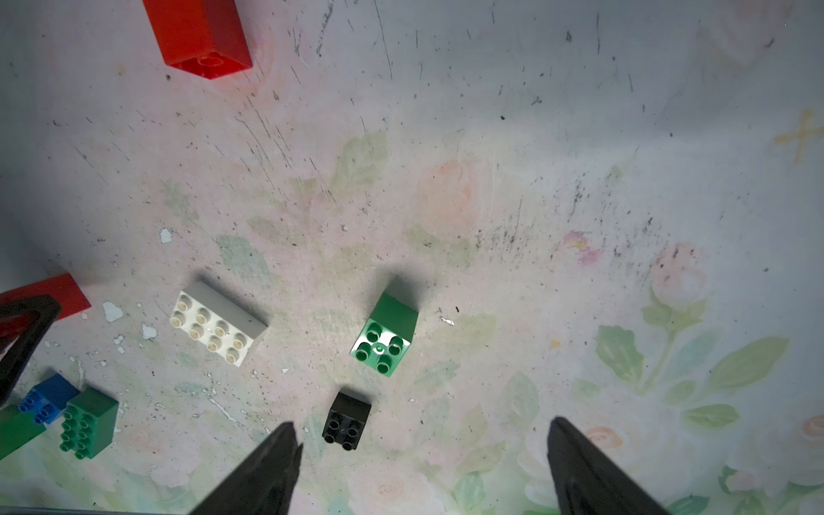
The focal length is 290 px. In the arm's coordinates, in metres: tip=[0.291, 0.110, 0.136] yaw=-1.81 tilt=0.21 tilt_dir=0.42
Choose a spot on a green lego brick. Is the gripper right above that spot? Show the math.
Green lego brick: at (90, 413)
Where the gripper would land: (439, 286)
Gap right in the picture ≈ -0.330 m
Gap up in the picture ≈ -0.131 m
Picture right, in the arm's axes = (cos(yaw), sin(yaw)) = (cos(-1.81), sin(-1.81)) = (-0.237, -0.972)
Picture up, in the arm's axes = (-sin(yaw), cos(yaw)) = (0.972, -0.237)
Move = gap right * picture right + gap up * picture up = -0.330 * (-0.237, -0.972) + (-0.131) * (0.972, -0.237) = (-0.049, 0.352) m
New position = tip + move = (0.291, 0.110) + (-0.049, 0.352) = (0.242, 0.462) m
Length of the move = sqrt((-0.049)^2 + 0.352^2) = 0.355 m
Lined up (within 0.02 m)? 0.355 >= 0.02, so no
